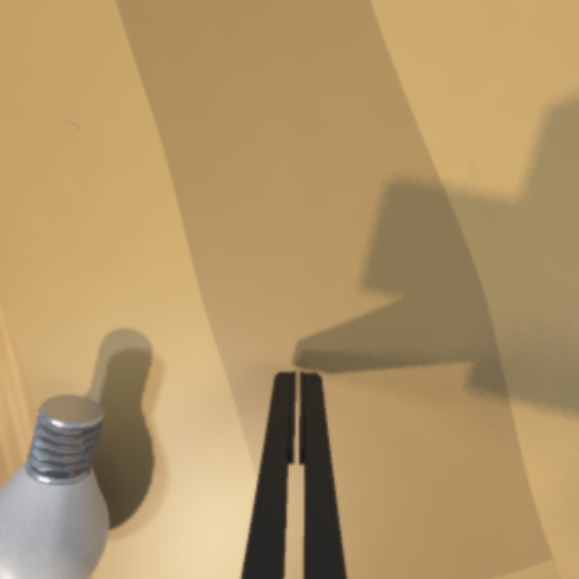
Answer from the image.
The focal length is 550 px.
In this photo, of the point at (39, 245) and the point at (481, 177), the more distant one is the point at (39, 245).
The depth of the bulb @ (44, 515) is 12.0 cm.
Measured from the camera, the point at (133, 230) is 13.2 cm away.
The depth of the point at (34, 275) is 13.9 cm.
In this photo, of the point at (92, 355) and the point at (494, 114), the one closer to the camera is the point at (494, 114).
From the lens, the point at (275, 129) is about 12.1 cm away.
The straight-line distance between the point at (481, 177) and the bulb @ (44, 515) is 11.5 cm.
